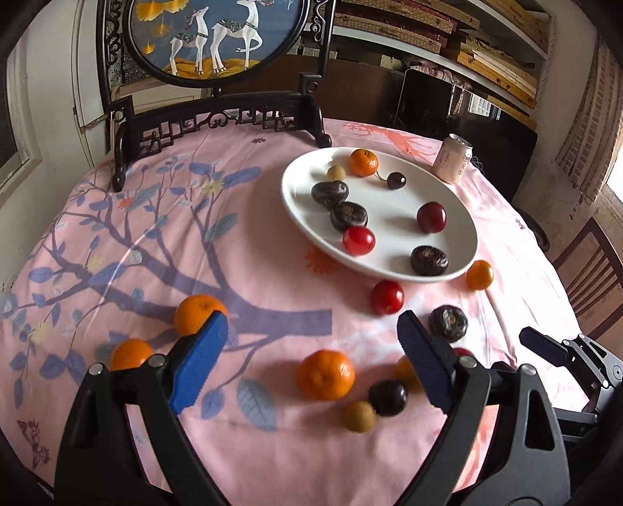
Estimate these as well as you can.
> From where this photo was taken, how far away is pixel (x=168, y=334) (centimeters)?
~16.3 centimeters
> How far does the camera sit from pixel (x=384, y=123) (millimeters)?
~1023 millimeters
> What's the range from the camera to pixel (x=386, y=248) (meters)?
~0.253 meters
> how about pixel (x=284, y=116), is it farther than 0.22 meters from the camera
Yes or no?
Yes
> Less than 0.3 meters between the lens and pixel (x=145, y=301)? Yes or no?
Yes
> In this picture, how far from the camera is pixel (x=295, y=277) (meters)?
~0.218 meters
